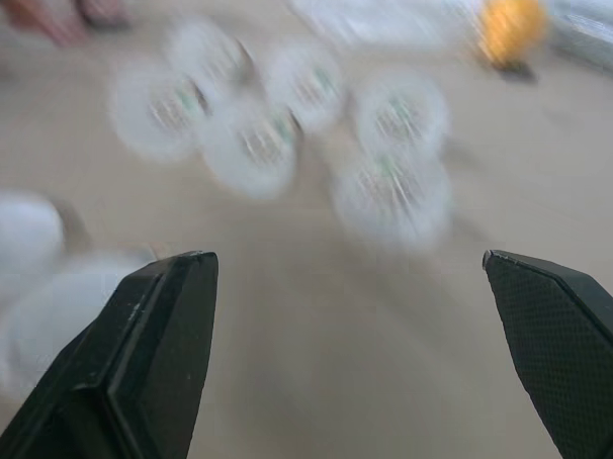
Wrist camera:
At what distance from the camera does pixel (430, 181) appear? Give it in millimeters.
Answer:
228 mm
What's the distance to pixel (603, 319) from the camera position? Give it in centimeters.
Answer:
6.3 cm
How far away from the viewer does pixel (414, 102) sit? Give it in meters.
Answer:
0.281 m
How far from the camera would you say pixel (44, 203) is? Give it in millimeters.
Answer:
219 mm
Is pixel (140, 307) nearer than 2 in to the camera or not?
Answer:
no
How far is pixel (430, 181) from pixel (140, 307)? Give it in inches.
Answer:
7.7 in
